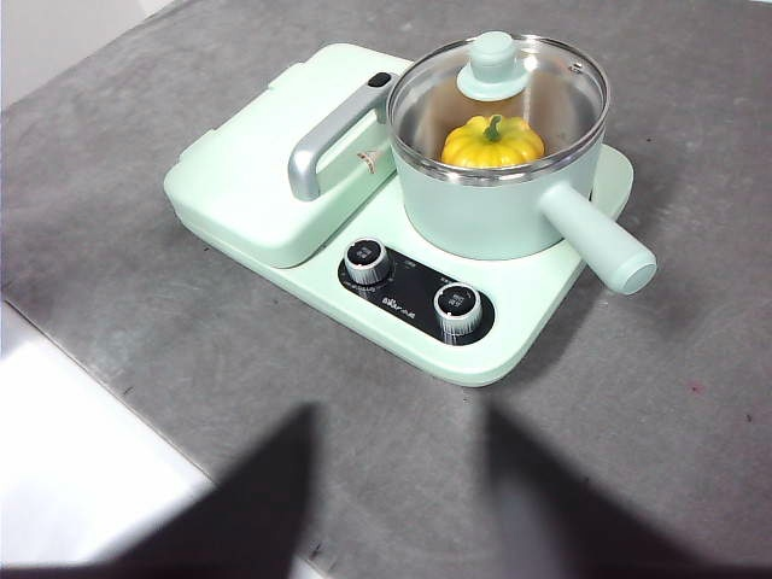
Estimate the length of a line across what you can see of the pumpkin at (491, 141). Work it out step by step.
True size ≈ 7.5 cm
Endpoints: (445, 141), (543, 141)
Size in the image = 543 - 445 = 98 px
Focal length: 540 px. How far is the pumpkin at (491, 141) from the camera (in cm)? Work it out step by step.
Depth = focal length * true size / size in the image = 540 * 7.5 / 98 = 41.3 cm
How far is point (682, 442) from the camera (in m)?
0.373
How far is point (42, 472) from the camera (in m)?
0.428
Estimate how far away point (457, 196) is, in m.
0.372
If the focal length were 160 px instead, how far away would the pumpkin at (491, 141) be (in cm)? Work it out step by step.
Depth = focal length * true size / size in the image = 160 * 7.5 / 98 = 12.2 cm
